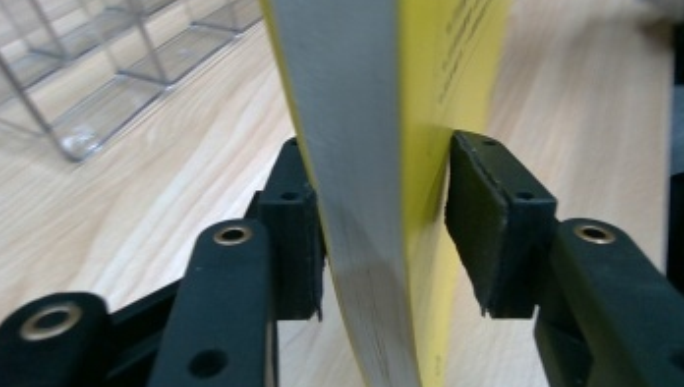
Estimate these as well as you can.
Query: Distance from camera: which is greater, point (130, 295) or point (578, 234)?
Result: point (130, 295)
Query: Distance from camera: which is greater, point (46, 95) or point (138, 217)?
Result: point (46, 95)
Query: Distance from camera: which is greater, point (533, 291) or point (154, 73)?
Result: point (154, 73)
Query: Looking at this photo, what's the depth of point (476, 221)?
Result: 8.5cm
Query: Straight-line distance, point (138, 217) to point (533, 291)?
Result: 20.1cm
Query: What's the 3D distance point (46, 95) to point (476, 221)?
Result: 32.5cm
